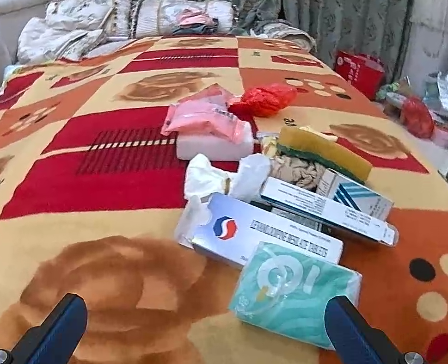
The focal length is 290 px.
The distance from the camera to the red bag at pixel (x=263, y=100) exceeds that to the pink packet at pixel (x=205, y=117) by 4 in.
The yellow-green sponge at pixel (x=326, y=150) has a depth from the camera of 11 in.
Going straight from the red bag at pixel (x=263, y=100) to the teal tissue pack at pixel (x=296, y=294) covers 13 in.
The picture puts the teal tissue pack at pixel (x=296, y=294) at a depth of 6 in.
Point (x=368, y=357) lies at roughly 3 in from the camera.
